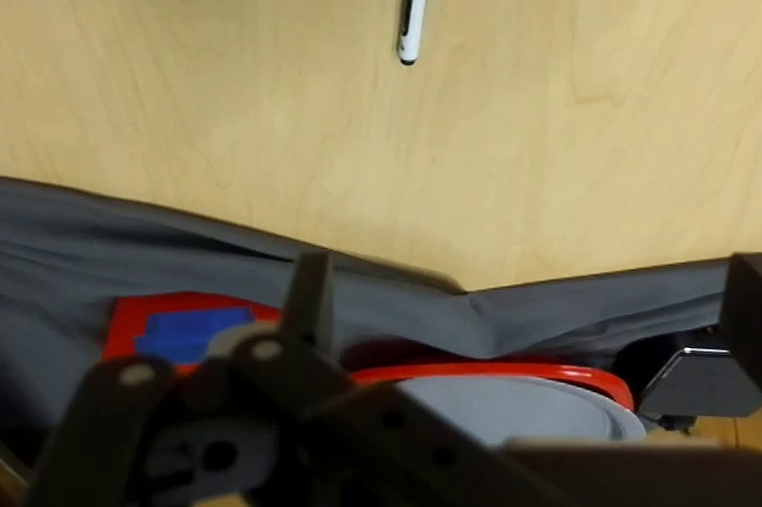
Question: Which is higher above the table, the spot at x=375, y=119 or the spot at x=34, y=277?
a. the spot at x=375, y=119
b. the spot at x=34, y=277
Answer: b

